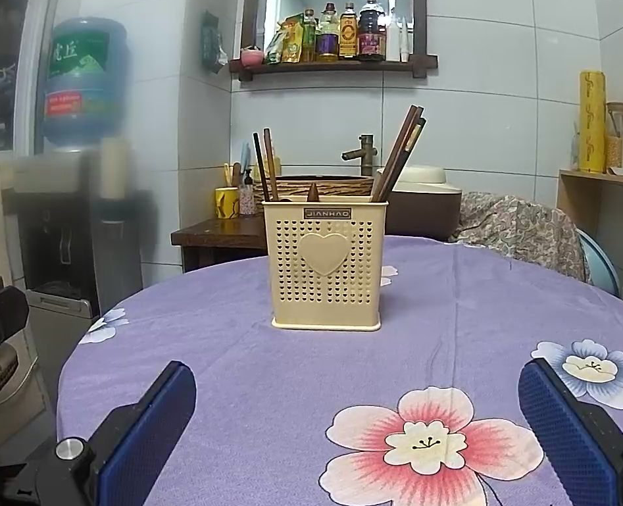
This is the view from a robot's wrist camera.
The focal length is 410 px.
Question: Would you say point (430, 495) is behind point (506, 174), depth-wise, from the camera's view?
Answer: No

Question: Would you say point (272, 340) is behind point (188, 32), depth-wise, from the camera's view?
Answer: No

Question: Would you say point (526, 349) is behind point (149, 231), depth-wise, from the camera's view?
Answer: No

